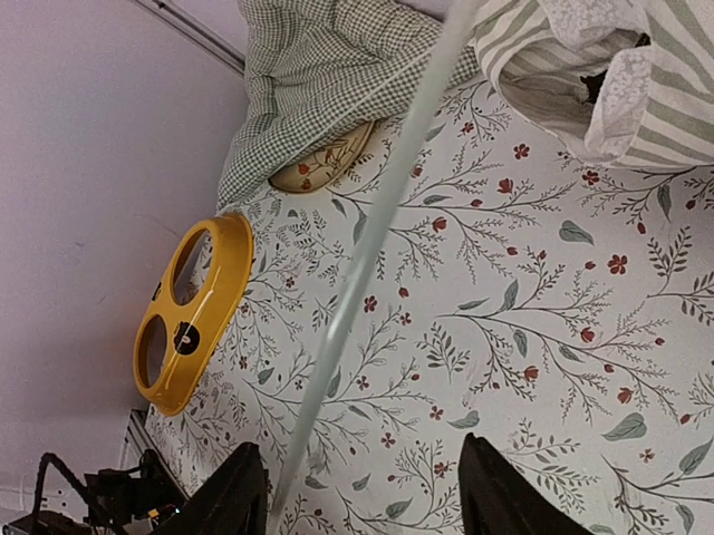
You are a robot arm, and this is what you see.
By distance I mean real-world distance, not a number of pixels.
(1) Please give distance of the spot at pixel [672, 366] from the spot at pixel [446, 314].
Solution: roughly 197 mm
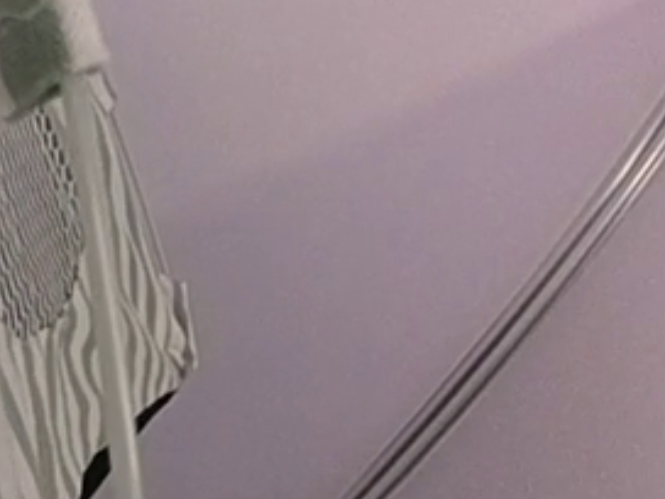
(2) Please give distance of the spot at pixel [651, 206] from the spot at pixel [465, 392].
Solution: roughly 282 mm
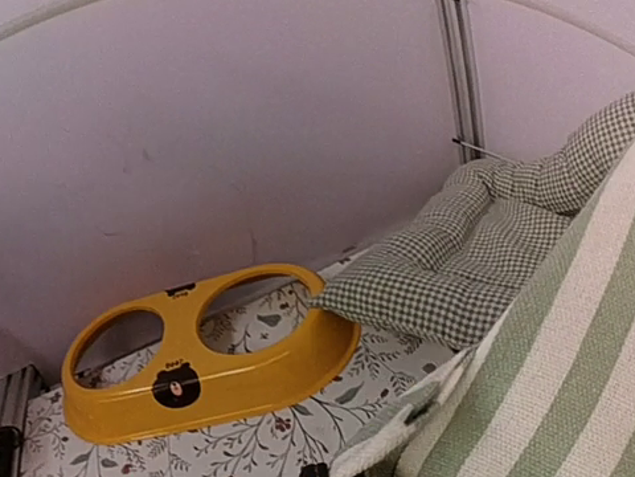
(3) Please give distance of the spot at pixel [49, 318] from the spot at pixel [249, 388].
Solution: roughly 332 mm
